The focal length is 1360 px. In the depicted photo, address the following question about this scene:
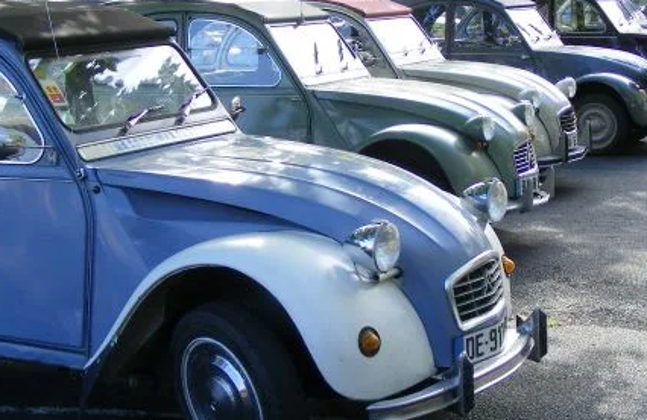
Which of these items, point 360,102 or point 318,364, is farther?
point 360,102

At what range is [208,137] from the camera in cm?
660

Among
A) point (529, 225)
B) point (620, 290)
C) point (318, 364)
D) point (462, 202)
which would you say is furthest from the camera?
point (529, 225)

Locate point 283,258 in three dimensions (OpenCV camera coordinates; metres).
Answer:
(-0.16, 0.19, 5.24)

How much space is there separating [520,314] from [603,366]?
109 centimetres

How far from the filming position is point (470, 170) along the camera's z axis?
373 inches

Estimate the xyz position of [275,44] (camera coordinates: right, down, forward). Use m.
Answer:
(-0.35, -1.20, 9.86)

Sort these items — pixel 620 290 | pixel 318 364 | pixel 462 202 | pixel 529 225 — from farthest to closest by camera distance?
1. pixel 529 225
2. pixel 620 290
3. pixel 462 202
4. pixel 318 364

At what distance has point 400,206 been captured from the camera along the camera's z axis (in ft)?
18.8

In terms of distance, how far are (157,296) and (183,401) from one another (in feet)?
1.44

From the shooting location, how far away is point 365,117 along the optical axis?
9.78 m

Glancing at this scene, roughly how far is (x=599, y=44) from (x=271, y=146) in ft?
35.2

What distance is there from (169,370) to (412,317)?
3.42ft

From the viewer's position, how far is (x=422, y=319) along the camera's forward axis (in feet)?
17.8

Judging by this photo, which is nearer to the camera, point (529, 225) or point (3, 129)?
point (3, 129)

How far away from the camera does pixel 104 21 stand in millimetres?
6408

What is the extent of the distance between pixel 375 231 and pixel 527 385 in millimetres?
1846

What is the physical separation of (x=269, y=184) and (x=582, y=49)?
9.90 metres

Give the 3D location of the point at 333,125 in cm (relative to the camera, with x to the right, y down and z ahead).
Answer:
(7, -61, 978)

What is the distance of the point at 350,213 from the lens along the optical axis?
5490mm

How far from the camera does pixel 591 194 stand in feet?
41.2

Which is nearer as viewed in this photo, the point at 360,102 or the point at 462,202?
the point at 462,202

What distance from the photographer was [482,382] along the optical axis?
549 centimetres
